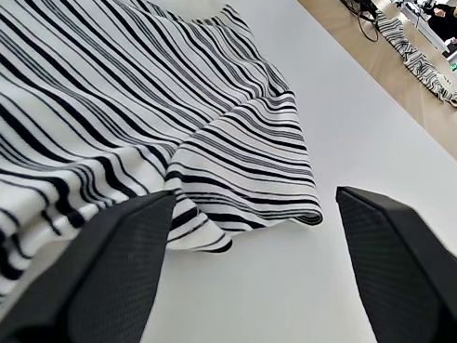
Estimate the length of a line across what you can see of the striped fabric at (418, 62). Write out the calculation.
Physical span ≈ 32.3 cm
Endpoints: (378, 13), (456, 107)
Span in the image = √((456 − 378)² + (107 − 13)²) = 122 px
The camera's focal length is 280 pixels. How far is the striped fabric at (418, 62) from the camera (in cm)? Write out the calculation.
Depth = focal length × physical span / span in the image = 280 × 32.3 / 122 = 74.1 cm
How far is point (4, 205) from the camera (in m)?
0.07
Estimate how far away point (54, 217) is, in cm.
8.2
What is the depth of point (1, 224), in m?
0.07
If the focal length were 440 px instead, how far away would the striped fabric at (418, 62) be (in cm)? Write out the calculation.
Depth = focal length × physical span / span in the image = 440 × 32.3 / 122 = 116.5 cm
